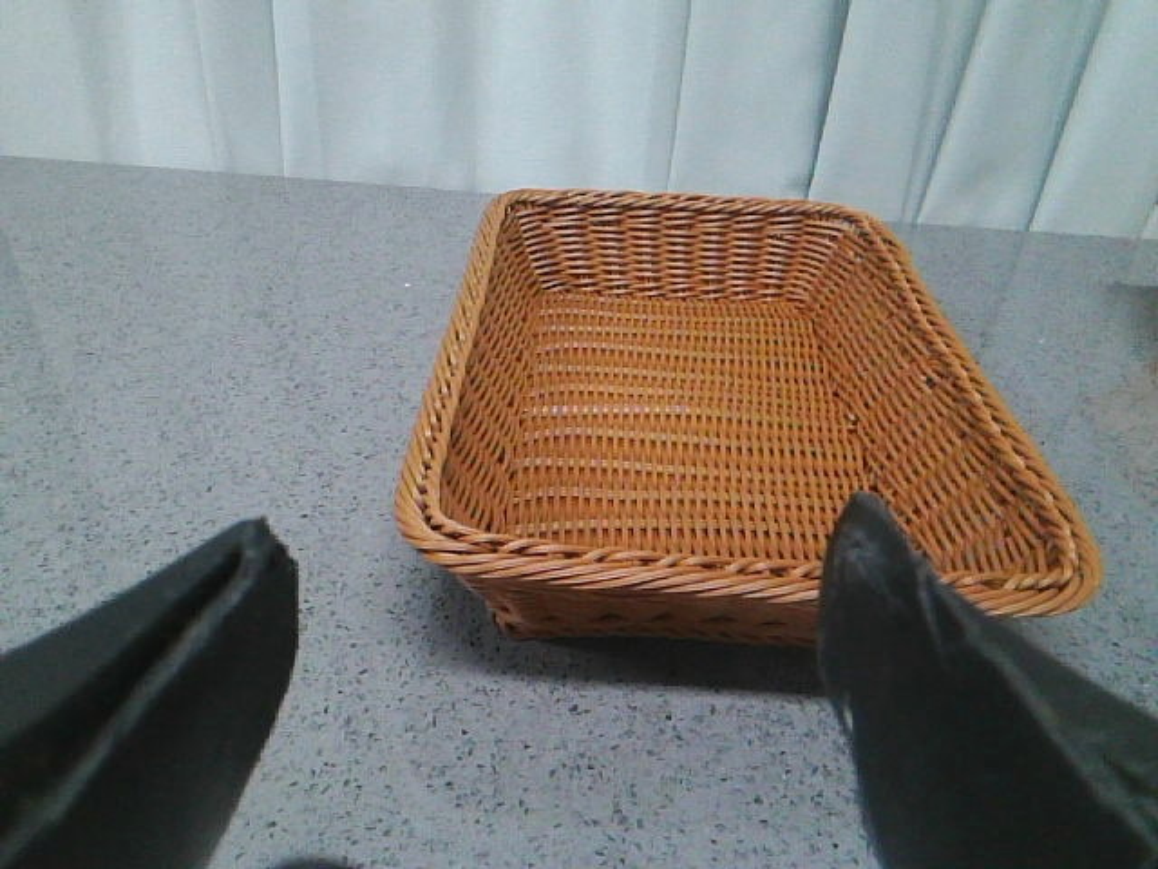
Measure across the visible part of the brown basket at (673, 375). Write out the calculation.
True span ~ 24.2 cm
Edge pixels: (422, 410), (1017, 424)
Span in pixels = sqrt((1017 - 422)**2 + (424 - 410)**2) = 595 px
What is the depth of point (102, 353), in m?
0.485
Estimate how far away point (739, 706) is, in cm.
31.9
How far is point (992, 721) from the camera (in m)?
0.077
